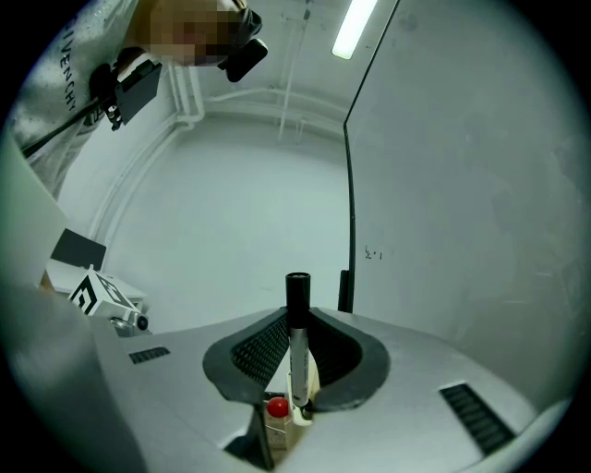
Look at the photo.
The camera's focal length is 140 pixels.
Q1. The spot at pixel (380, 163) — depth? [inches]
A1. approximately 9.1 in

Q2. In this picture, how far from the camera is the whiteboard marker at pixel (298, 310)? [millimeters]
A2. approximately 99 mm

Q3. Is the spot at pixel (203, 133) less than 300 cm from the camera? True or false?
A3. true

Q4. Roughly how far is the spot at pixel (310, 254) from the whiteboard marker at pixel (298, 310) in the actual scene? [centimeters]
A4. approximately 139.5 cm

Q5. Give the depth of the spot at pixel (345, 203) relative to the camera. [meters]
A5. approximately 1.822 m

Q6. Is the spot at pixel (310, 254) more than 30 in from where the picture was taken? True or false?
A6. true

